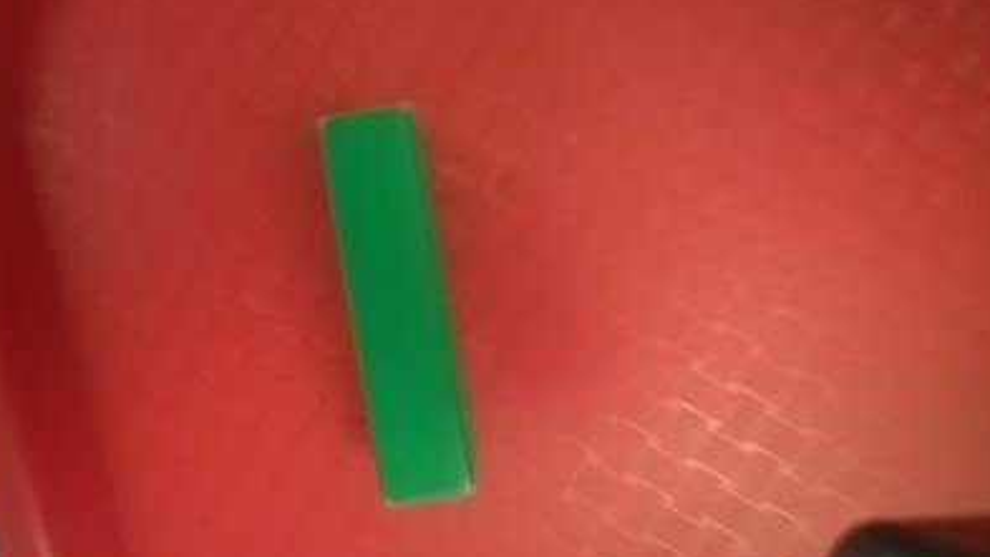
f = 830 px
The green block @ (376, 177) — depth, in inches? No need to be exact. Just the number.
5
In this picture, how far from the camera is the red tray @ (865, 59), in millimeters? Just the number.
155
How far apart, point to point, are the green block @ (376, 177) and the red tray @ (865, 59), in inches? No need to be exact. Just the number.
4
